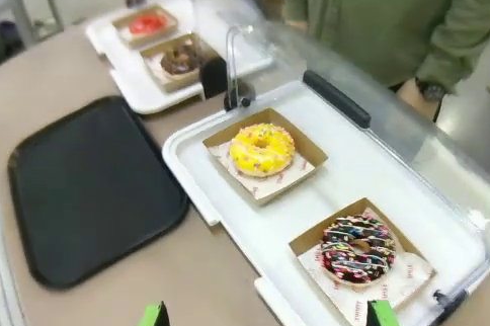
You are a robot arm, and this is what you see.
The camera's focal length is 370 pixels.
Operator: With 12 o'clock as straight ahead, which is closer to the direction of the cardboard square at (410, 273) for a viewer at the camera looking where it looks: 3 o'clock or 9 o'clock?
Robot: 3 o'clock
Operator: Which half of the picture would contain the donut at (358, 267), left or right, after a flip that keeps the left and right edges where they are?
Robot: Right
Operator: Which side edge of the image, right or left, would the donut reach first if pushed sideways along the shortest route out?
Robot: Right
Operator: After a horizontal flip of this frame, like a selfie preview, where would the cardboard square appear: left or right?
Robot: Left
